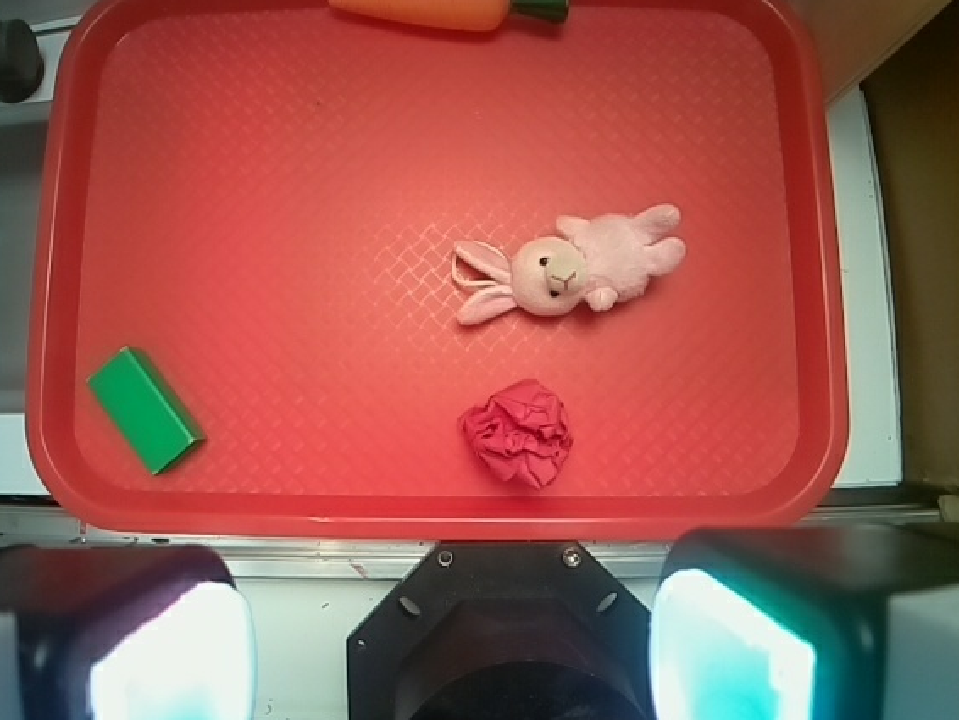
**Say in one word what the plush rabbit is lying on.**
Tray

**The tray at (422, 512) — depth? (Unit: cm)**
27.1 centimetres.

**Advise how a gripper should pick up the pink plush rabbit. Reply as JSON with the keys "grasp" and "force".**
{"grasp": "close the fingers around the middle of the body", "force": "gentle, since it is soft"}

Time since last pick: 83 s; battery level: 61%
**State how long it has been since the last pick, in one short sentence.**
It has been 83 seconds since the last pick.

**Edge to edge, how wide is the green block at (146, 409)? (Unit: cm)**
3.4 centimetres.

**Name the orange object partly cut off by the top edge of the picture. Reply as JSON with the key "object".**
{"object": "toy carrot"}

